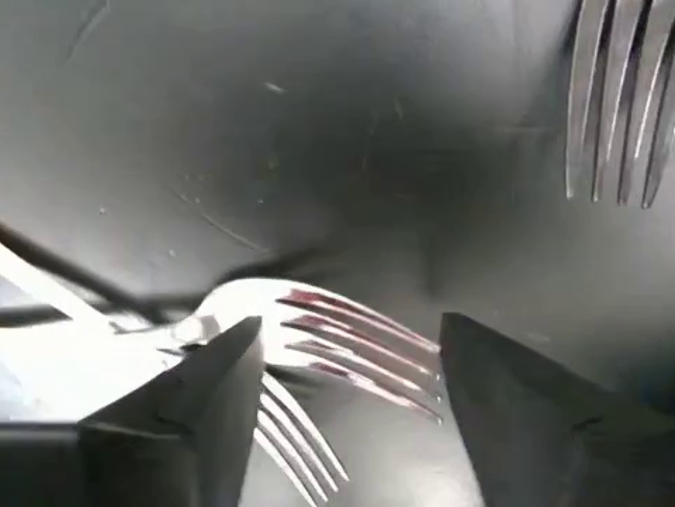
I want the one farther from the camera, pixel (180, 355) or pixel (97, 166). pixel (180, 355)
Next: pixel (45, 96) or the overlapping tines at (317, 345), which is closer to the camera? pixel (45, 96)
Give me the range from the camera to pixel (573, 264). 11.3 cm
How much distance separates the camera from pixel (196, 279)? 12.3 cm
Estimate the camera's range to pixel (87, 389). 14.5 cm
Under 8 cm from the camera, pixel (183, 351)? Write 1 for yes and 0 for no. 0
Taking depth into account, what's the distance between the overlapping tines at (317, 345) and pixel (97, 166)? 7.5 cm
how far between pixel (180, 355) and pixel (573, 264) 11.0 cm
